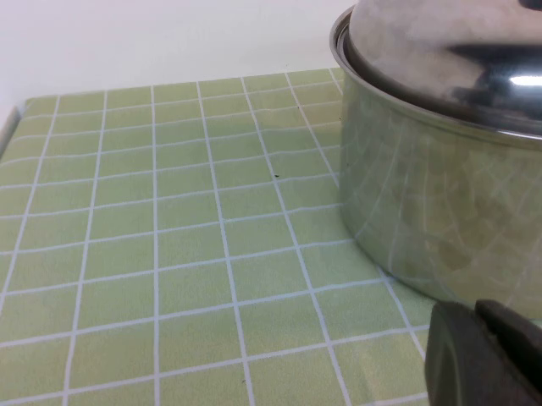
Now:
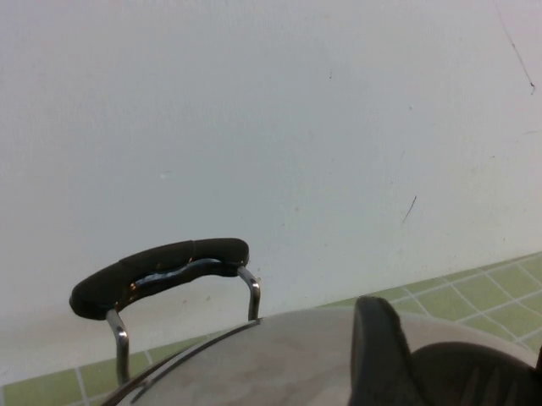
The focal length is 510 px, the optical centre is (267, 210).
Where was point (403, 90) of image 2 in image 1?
out of view
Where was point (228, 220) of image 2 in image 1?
out of view
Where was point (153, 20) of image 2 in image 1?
out of view
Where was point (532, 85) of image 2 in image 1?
out of view
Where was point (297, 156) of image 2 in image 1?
out of view
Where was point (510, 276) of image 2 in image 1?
out of view
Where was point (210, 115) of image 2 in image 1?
out of view
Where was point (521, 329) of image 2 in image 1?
out of view
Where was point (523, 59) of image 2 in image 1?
out of view
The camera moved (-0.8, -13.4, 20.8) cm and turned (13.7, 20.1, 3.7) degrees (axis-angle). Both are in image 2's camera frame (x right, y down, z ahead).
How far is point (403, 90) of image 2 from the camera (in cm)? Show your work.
Same point in image 1: out of view, so can't triangulate
Depth by eye: about 39.7 cm
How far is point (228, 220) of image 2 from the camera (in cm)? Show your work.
Same point in image 1: out of view, so can't triangulate
Depth by eye: about 37.3 cm
